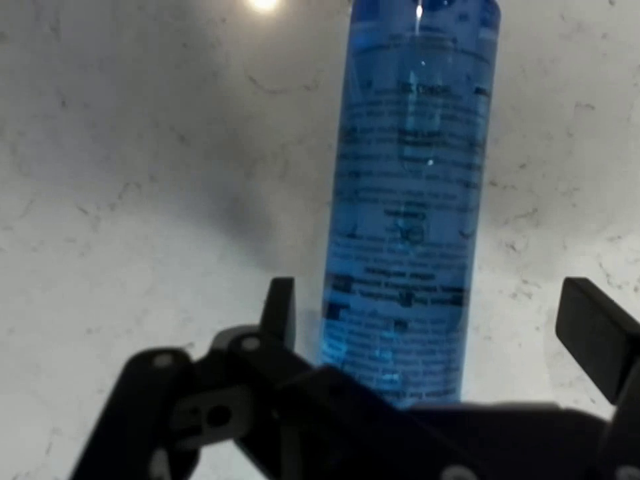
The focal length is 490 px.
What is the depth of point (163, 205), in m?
0.183
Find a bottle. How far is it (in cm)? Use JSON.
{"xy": [423, 42], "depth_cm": 13.4}
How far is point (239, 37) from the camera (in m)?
0.180
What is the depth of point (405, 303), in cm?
13.6
